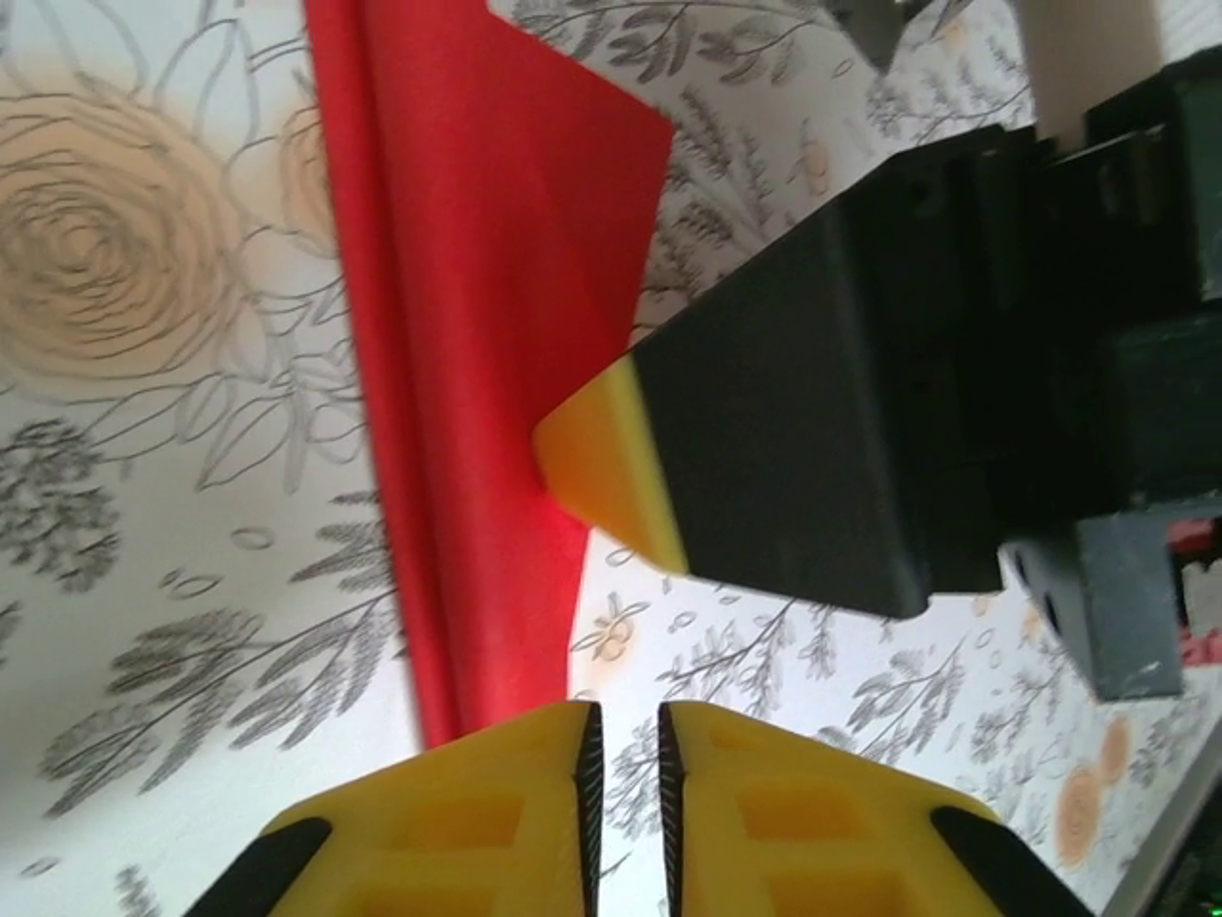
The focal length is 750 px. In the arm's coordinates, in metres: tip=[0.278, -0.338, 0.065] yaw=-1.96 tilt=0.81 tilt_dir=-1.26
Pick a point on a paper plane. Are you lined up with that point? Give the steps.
Paper plane: at (468, 344)
Spot straight below the gripper: (471, 667)
Gap right in the image ≈ -0.002 m
Gap up in the image ≈ 0.055 m
Image right, in the arm's axes = (cos(yaw), sin(yaw)) = (cos(-1.96), sin(-1.96)) = (-0.379, -0.925)
Image up, in the arm's axes = (-sin(yaw), cos(yaw)) = (0.925, -0.379)
Move = gap right × image right + gap up × image up = -0.002 × (-0.379, -0.925) + 0.055 × (0.925, -0.379) = (0.052, -0.019) m
Target = tip + move = (0.278, -0.338) + (0.052, -0.019) = (0.330, -0.357) m
Distance to move = √(0.052² + (-0.019)²) = 0.055 m
Lined up (within 0.02 m)? 0.055 ≥ 0.02, so no
